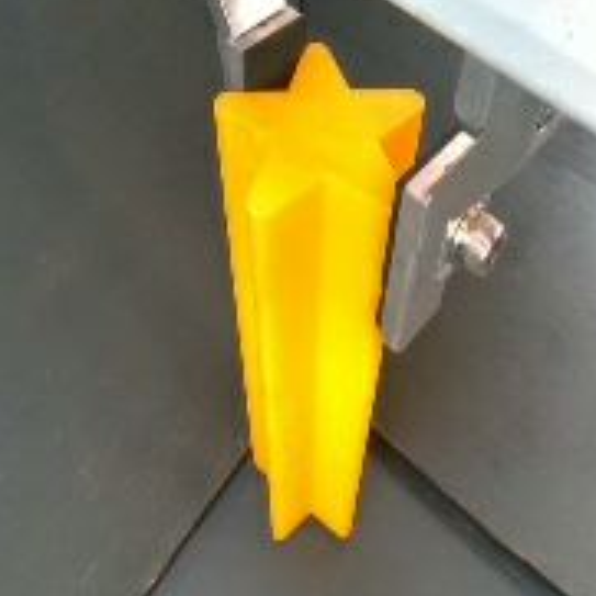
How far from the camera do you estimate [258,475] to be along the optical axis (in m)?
0.248

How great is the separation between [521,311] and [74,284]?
0.187 m

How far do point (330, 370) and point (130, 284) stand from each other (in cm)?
9.5

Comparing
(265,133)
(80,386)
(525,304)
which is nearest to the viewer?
(265,133)

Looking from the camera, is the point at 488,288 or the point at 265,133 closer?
the point at 265,133

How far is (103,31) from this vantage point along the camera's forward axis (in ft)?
0.704

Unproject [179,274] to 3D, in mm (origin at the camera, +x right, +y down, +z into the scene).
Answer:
(-52, -7, 229)

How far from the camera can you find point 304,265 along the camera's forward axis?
144 millimetres

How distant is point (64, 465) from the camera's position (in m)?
0.197

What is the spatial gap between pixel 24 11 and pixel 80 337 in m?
0.094

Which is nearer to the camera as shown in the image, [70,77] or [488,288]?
[70,77]

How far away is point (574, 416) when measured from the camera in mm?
213

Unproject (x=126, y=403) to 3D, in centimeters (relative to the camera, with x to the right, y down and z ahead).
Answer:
(-7.1, 3.3, 21.3)

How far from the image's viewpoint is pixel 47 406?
19.5 centimetres

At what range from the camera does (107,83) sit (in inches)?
8.46

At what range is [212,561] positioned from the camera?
228 millimetres

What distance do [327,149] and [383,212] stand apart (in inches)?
0.76

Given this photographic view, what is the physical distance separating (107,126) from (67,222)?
0.034 meters

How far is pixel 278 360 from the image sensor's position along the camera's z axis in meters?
0.163

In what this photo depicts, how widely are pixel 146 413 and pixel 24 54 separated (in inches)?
4.48

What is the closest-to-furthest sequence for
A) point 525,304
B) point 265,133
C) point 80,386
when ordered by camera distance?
point 265,133
point 80,386
point 525,304

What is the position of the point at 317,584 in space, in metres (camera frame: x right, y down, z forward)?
(0.009, 0.096, 0.224)

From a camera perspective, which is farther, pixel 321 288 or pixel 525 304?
pixel 525 304
